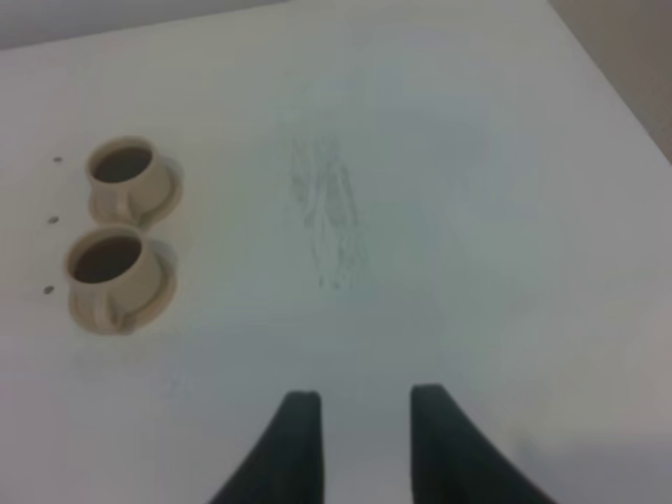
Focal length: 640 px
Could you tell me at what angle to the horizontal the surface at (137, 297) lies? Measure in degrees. 86°
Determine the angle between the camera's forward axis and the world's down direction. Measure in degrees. 40°
